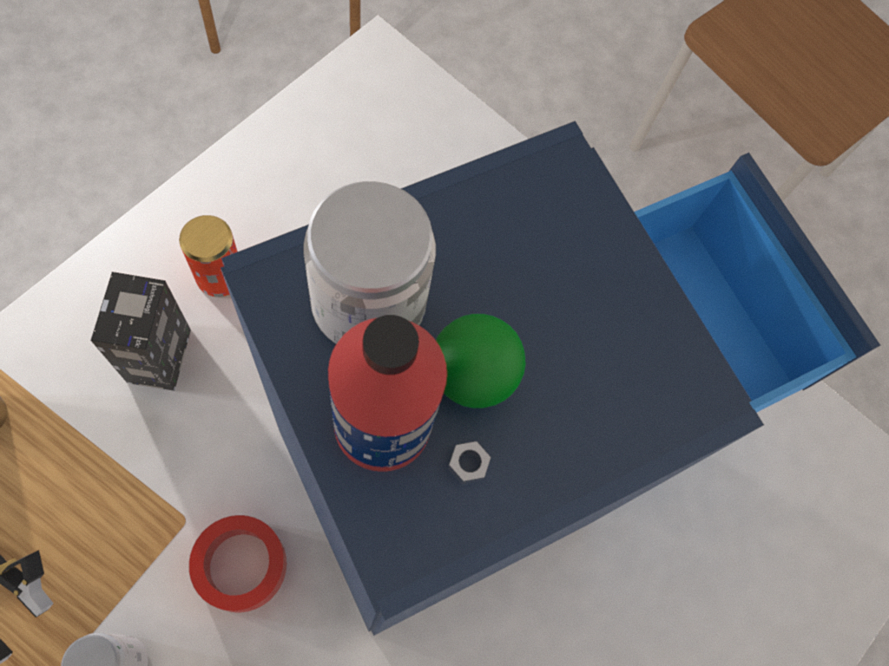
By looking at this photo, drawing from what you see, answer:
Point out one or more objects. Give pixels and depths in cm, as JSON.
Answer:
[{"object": "box", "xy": [141, 330], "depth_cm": 98.5}, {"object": "nut", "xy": [475, 452], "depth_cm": 60.8}]

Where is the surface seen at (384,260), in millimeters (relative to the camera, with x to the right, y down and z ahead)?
(-38, -46, 541)

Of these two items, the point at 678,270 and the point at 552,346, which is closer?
the point at 552,346

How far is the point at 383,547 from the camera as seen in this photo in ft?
1.935

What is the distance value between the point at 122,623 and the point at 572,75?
74.72 inches

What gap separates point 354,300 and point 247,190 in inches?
29.81

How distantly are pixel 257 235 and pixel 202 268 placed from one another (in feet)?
0.484

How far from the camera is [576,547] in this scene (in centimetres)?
111.0

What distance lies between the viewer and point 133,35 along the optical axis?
232.4cm

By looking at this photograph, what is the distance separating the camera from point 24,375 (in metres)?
1.122

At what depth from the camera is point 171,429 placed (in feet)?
3.659

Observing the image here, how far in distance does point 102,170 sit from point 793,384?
72.19 inches

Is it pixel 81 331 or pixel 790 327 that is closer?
pixel 790 327

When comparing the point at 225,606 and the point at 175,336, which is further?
the point at 175,336

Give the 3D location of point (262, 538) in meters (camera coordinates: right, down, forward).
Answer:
(-0.218, 0.246, 1.032)

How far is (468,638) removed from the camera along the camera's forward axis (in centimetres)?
105.9

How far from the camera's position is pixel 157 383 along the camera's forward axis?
111.1cm

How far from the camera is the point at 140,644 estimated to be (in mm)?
1001
